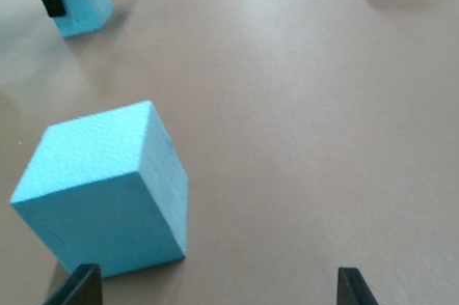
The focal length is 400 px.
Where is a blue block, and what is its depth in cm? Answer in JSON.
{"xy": [100, 192], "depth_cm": 17.6}
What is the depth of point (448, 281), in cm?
16.6
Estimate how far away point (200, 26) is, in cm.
44.7
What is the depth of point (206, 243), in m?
0.212
